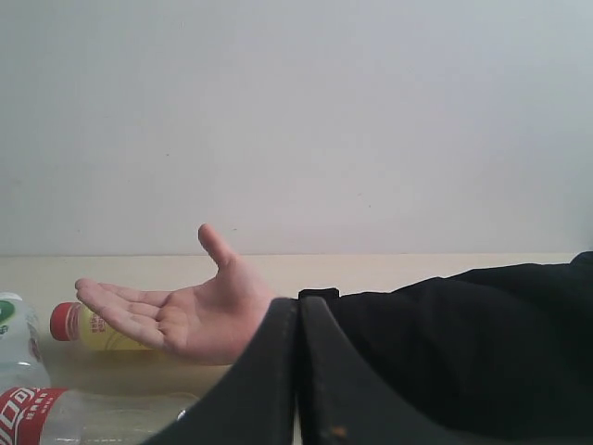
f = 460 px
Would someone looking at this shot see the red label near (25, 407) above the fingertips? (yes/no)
no
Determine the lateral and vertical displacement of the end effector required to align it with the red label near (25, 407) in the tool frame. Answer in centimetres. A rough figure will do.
left 20 cm and down 19 cm
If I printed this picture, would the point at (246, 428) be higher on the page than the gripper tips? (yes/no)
no
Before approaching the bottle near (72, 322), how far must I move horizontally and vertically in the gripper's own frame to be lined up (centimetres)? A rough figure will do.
left 23 cm and down 21 cm
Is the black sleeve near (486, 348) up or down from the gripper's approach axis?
down
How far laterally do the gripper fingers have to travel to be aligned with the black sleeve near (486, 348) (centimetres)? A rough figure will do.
right 11 cm
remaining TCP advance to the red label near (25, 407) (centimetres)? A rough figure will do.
around 17 cm
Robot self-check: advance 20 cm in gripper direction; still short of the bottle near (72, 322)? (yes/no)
yes
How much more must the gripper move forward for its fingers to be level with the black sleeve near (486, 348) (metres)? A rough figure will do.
around 0.11 m
